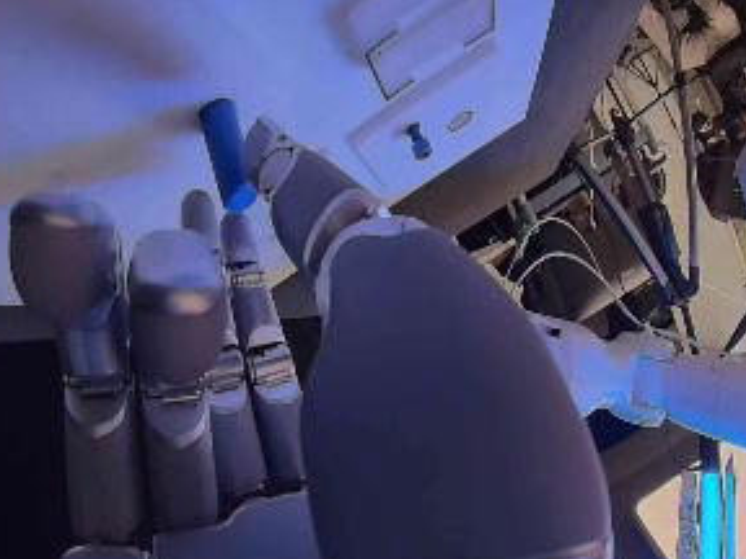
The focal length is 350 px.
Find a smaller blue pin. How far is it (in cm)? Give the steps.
Location: (221, 120)
Endpoints: (214, 102), (242, 207)
Size in the image = sqrt((242 - 214)^2 + (207 - 102)^2) = 109 px
Physical size ≈ 4.5 cm
Depth = focal length * physical size / size in the image = 350 * 4.5 / 109 = 14.4 cm
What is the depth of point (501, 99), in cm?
26.5
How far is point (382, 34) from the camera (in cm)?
13.4
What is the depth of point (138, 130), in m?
0.138
